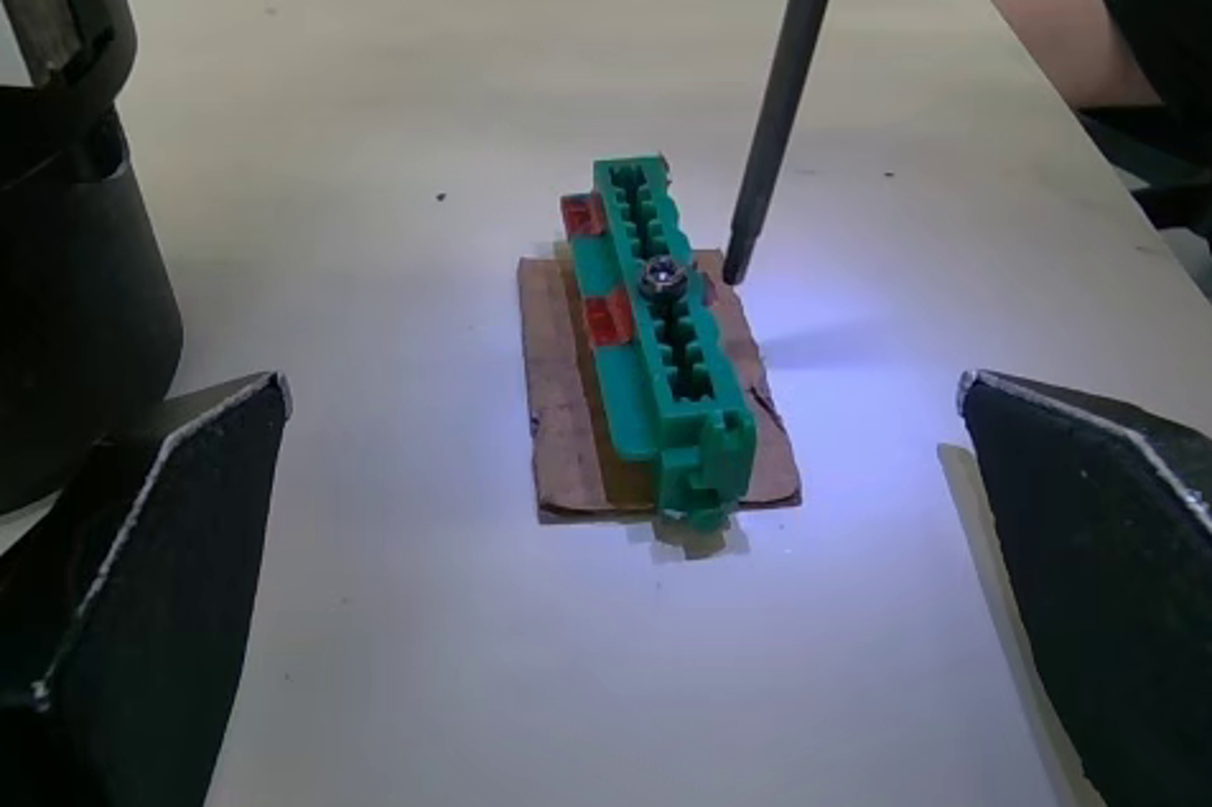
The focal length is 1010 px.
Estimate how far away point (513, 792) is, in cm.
8.5
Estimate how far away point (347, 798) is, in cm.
8.4
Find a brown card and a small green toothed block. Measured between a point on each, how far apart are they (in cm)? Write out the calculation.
Brown card: at (581, 479), depth ≈ 10.6 cm
Small green toothed block: at (670, 390), depth ≈ 10.0 cm
Difference in the image plane ≈ 1.3 cm
Depth difference = 10.6 - 10.0 = 0.6 cm
Distance = sqrt(difference in the image plane^2 + depth difference^2) = sqrt(1.3^2 + 0.6^2) = 1.4 cm
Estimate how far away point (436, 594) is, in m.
0.10
